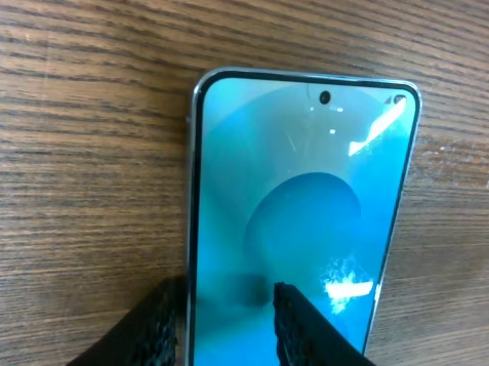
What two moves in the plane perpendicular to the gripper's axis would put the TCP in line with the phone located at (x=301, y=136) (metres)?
Right 0.020 metres, then up 0.044 metres
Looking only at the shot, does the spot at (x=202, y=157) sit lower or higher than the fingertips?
Higher
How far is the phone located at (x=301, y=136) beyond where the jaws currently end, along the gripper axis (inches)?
0.6 inches
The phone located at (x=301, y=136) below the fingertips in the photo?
No
